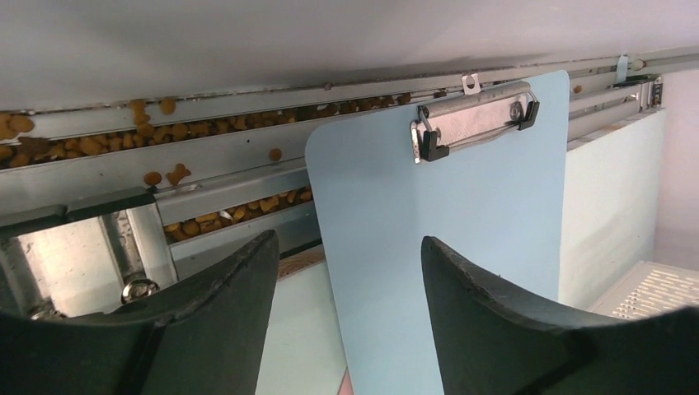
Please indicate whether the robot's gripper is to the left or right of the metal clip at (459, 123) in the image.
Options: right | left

left

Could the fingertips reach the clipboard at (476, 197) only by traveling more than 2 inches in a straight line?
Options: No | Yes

Yes

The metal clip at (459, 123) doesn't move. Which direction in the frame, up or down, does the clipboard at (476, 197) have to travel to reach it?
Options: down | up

up

